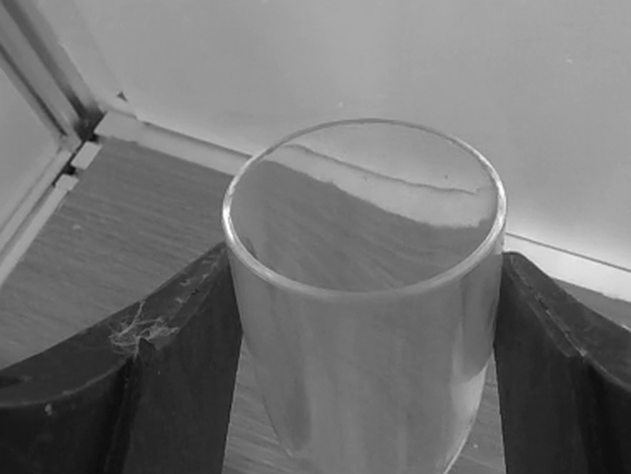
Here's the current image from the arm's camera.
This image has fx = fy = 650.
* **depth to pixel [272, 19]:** 32.3 cm
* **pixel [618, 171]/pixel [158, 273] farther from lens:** Pixel [158, 273]
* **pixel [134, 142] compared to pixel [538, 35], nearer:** Pixel [538, 35]
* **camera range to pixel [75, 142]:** 49.1 cm
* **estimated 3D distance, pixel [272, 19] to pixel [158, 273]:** 17.2 cm
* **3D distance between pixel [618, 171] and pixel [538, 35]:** 9.4 cm
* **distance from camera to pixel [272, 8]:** 31.7 cm
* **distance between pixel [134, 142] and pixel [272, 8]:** 19.0 cm
